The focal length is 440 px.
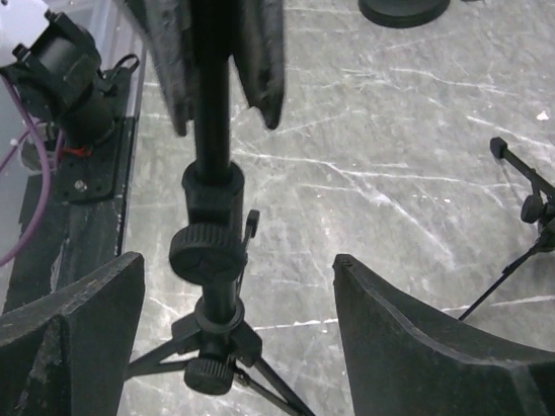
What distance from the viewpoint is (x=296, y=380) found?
0.361m

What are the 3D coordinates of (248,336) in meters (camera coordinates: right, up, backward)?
(-0.013, -0.058, -0.197)

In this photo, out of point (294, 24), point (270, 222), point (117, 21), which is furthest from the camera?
point (117, 21)

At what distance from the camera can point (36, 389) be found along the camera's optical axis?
0.248ft

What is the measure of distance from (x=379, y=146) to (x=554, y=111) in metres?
0.173

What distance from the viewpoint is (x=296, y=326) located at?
38.4 centimetres

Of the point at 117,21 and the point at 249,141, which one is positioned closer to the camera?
the point at 249,141

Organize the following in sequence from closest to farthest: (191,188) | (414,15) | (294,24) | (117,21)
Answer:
1. (191,188)
2. (414,15)
3. (294,24)
4. (117,21)

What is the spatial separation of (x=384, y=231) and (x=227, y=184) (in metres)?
0.309

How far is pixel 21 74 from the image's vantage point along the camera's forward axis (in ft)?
1.298

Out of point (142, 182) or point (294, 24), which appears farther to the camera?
point (294, 24)

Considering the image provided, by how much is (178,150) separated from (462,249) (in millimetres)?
312

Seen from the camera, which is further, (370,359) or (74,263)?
(74,263)

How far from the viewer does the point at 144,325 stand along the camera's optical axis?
1.326 ft

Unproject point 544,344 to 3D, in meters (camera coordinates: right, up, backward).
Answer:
(0.206, -0.106, -0.349)

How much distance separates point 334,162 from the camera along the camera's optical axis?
1.505ft

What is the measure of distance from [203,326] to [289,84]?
39.0 cm

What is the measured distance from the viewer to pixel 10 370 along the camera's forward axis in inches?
2.64

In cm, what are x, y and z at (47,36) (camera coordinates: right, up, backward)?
(-21.5, 16.0, -39.6)

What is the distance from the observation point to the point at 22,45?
1.244ft

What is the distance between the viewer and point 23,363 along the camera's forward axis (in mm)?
71

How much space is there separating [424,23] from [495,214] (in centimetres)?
26.0

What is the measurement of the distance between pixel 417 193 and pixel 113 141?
34.3 centimetres
